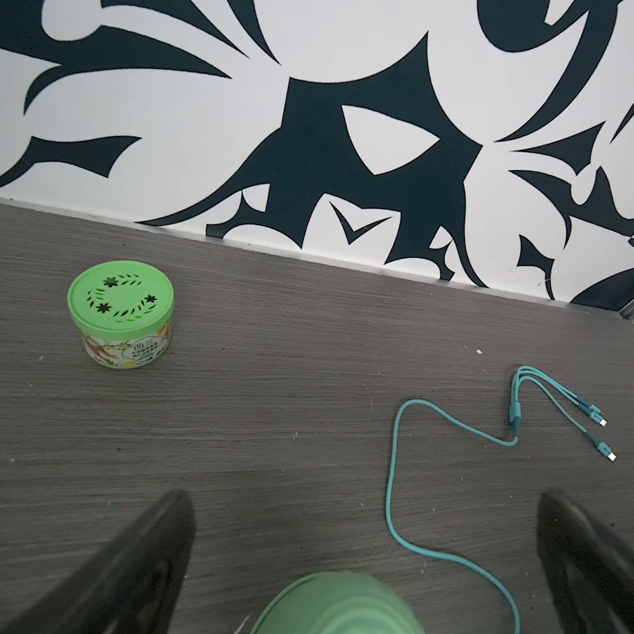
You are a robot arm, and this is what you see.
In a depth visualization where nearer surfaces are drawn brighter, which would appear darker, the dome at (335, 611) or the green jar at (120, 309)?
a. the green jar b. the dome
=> a
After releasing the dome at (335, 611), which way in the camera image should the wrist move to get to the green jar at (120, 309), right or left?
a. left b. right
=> a
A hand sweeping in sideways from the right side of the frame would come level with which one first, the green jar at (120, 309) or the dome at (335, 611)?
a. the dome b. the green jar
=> a
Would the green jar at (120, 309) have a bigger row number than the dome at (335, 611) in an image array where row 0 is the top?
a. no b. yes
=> a
